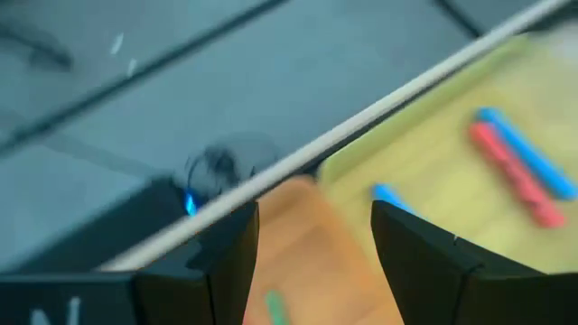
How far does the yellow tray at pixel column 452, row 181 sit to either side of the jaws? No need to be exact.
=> Lining my fingers up with the yellow tray at pixel column 452, row 181 takes a sideways move of 15 centimetres right.
